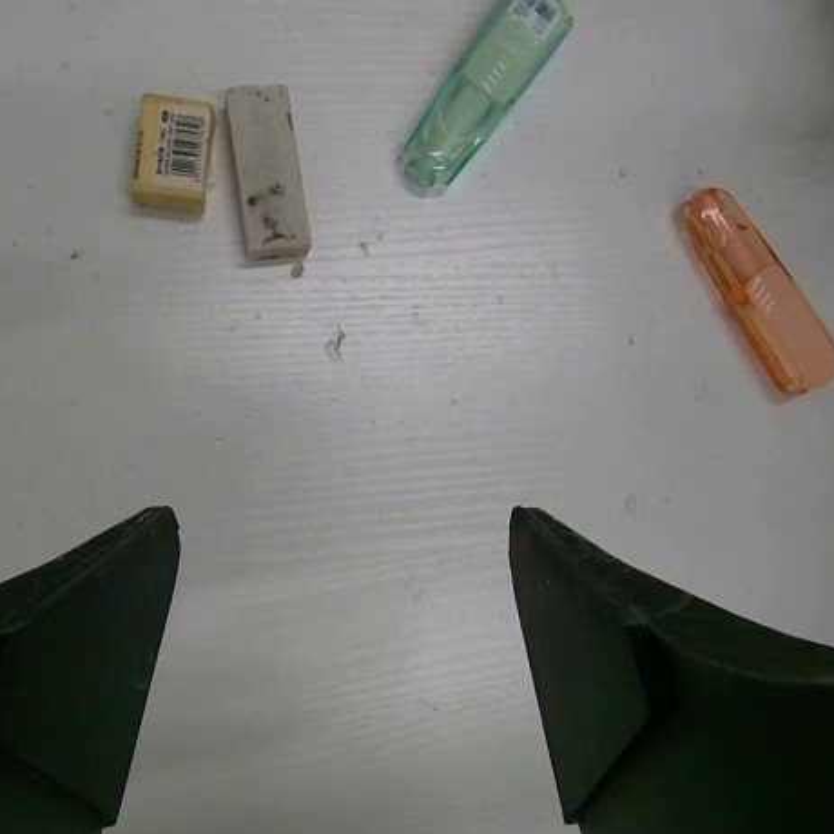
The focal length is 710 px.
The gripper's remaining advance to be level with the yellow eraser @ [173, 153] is 13 centimeters.
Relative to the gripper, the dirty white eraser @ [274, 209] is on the left.
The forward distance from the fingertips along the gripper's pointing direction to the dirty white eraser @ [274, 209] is 12 centimeters.
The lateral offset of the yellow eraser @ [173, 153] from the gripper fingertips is 5 centimeters left.
